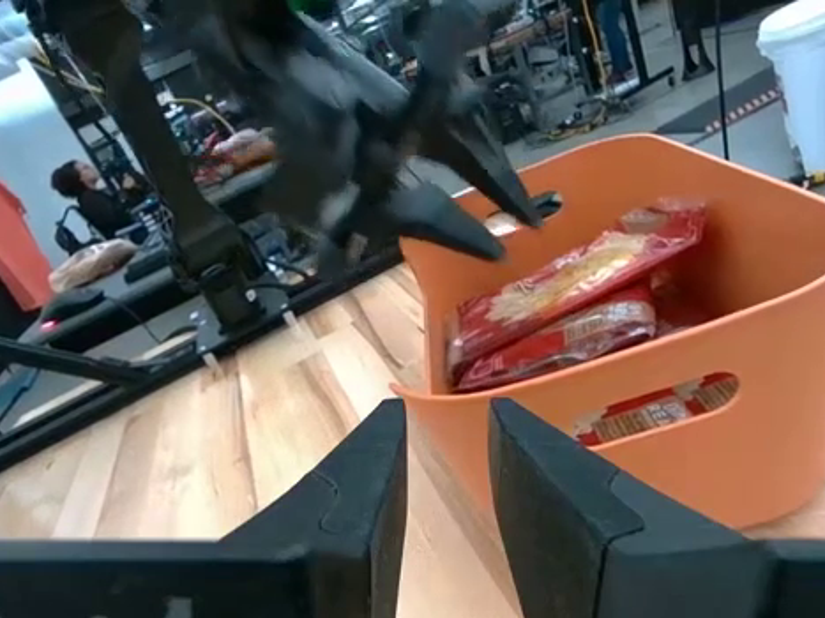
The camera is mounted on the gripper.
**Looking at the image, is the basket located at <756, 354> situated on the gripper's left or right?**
right

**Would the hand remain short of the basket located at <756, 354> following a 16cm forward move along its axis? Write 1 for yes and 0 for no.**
0

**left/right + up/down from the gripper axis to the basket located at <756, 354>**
right 11.2cm, then down 2.4cm

